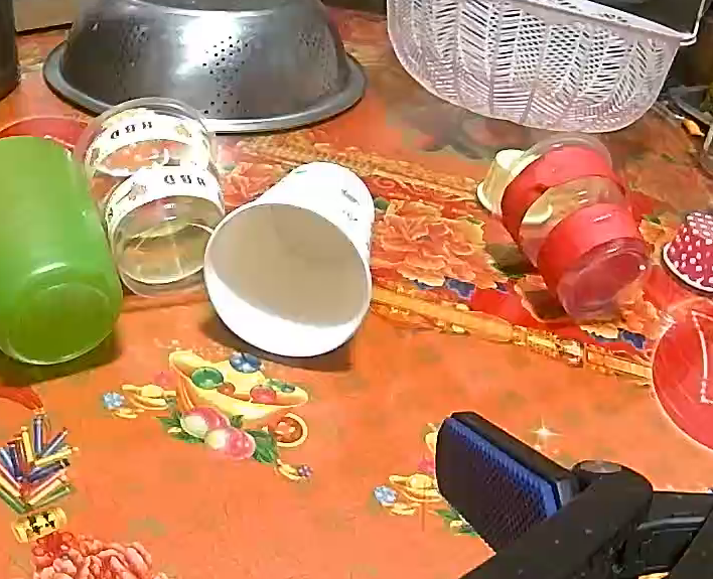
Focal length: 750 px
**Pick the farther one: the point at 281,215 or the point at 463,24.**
the point at 463,24

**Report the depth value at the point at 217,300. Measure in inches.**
roughly 12 inches

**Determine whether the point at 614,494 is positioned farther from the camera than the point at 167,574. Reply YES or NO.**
NO

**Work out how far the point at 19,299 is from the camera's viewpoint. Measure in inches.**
roughly 10 inches

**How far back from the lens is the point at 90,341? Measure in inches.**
roughly 11 inches

